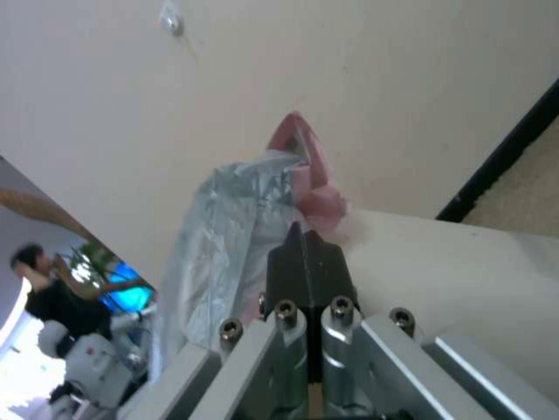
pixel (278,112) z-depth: 71.5cm
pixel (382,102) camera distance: 69.0cm
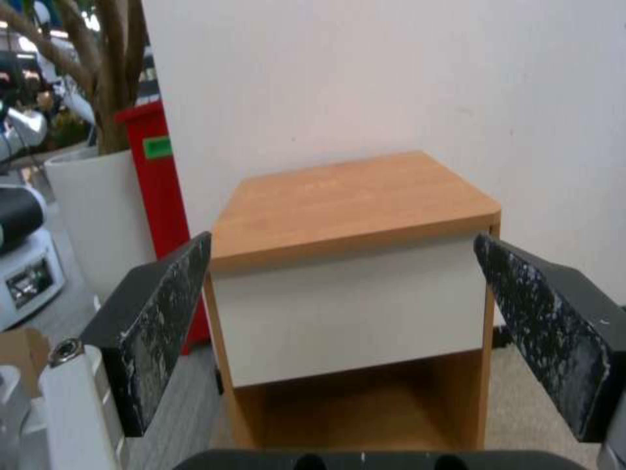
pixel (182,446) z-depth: 74.4cm
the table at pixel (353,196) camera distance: 49.6cm
